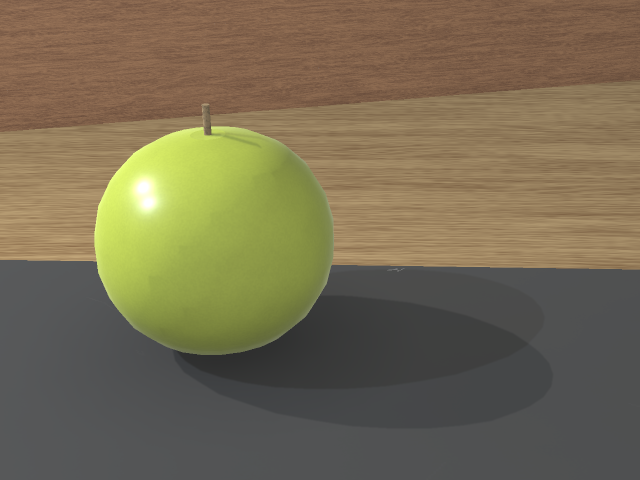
distance from camera to pixel <538, 413>?

11.4 inches

How far does pixel <303, 219> lie from the point of view of this shot?

11.8 inches

Pixel <408, 105> is how far from the camera?

142.2 inches

What's the camera depth reading for pixel <114, 257>?

11.7 inches

From the viewpoint of this shot, is pixel <450, 440> under 4.8 inches away?

no

Can you tell how far pixel <172, 267> is from the camera?

11.3 inches

